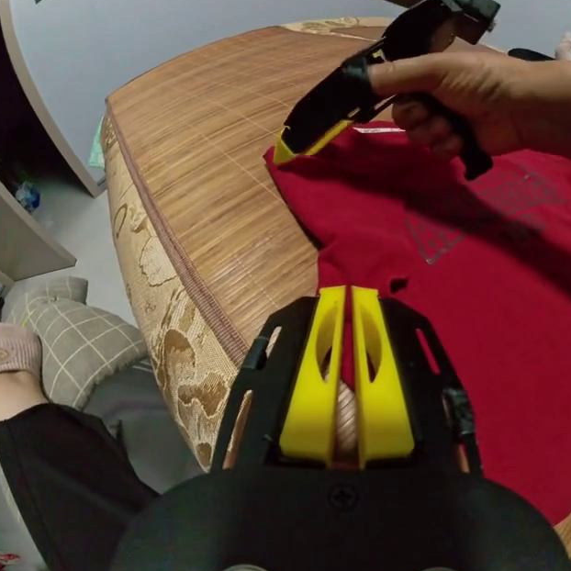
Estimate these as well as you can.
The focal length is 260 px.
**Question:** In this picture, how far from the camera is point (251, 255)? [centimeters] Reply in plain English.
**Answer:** Maybe 22.7cm.

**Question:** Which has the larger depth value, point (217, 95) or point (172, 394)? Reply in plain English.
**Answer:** It's point (217, 95).

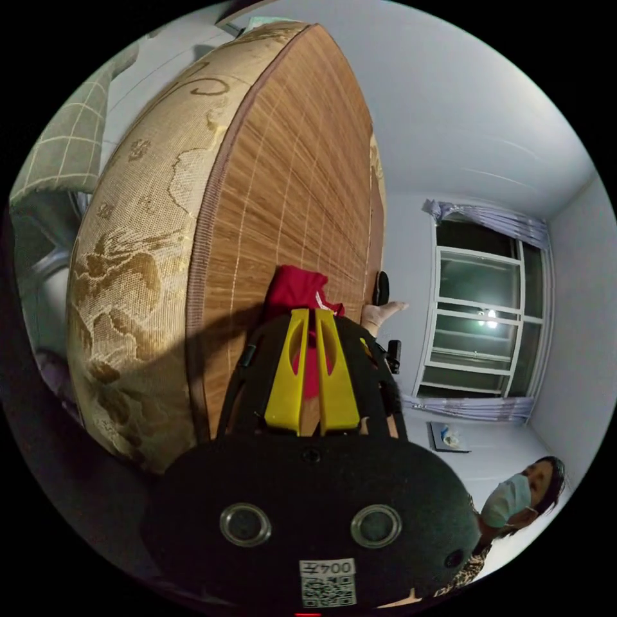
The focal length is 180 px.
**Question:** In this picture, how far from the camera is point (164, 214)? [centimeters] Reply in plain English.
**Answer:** Maybe 10.5cm.

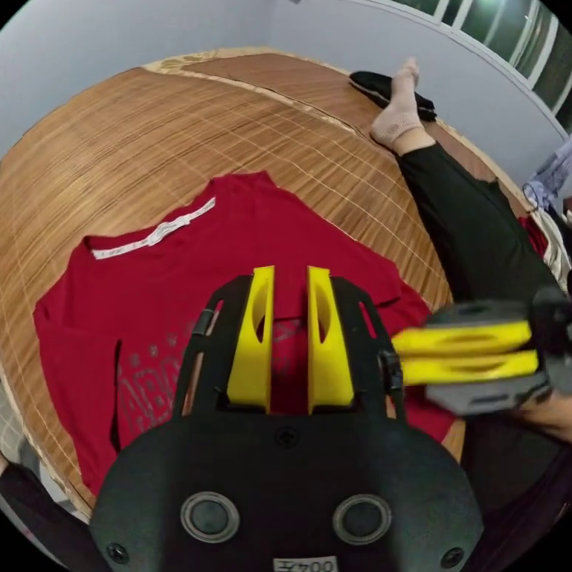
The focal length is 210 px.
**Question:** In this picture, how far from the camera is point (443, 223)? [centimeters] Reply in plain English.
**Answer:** Maybe 29.2cm.

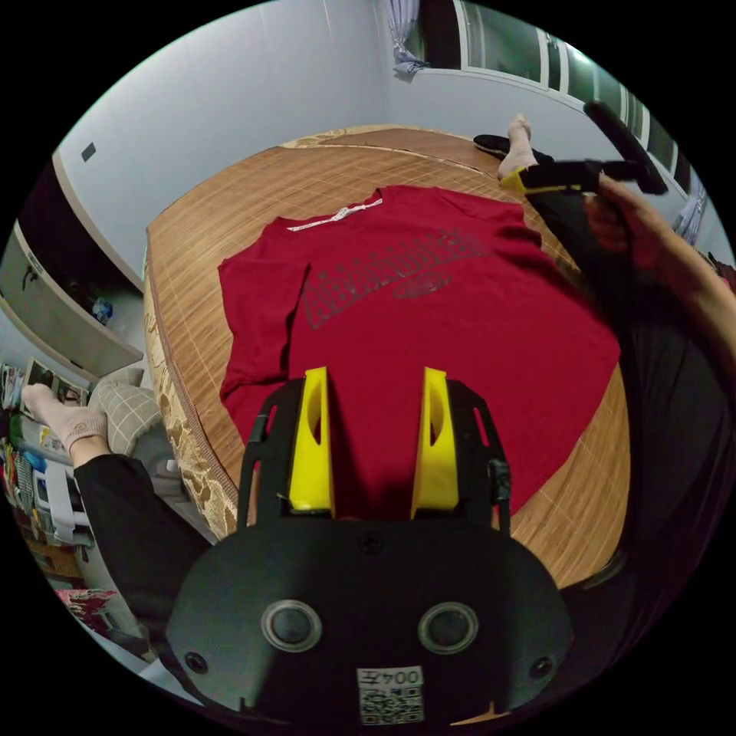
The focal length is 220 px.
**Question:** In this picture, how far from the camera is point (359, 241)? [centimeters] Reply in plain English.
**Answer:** Maybe 27.1cm.

